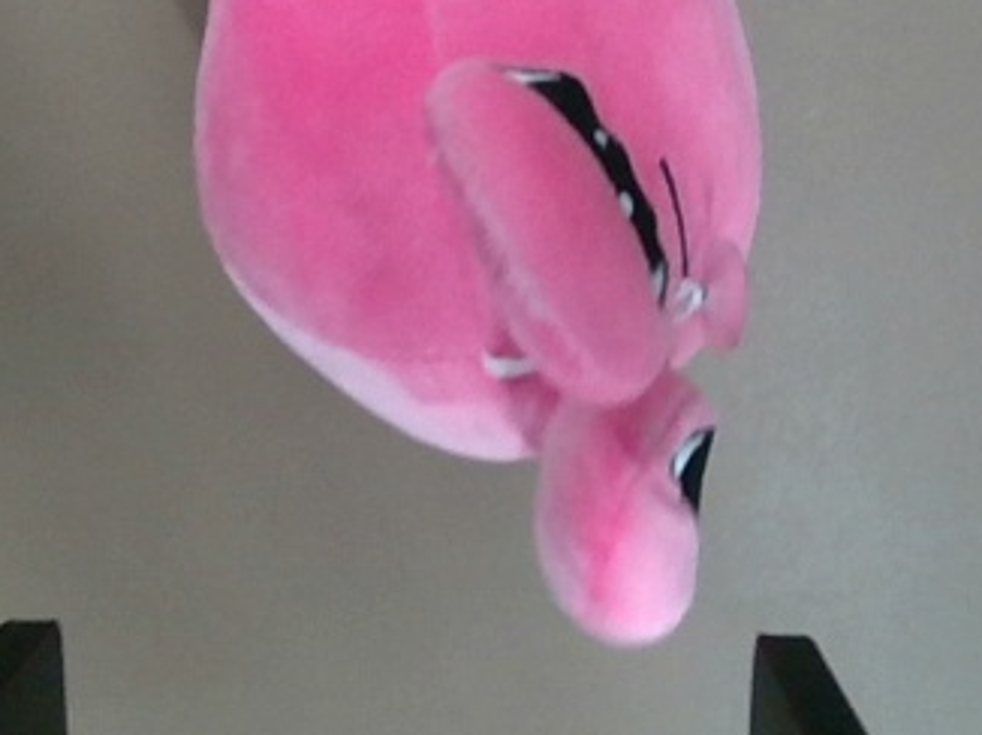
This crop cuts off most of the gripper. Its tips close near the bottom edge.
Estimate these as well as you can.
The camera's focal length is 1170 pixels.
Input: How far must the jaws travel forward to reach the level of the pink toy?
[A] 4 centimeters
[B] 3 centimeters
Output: B
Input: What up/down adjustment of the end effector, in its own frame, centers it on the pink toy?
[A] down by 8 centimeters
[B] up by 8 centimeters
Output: B
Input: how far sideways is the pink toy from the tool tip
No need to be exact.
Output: Right by 1 centimeter
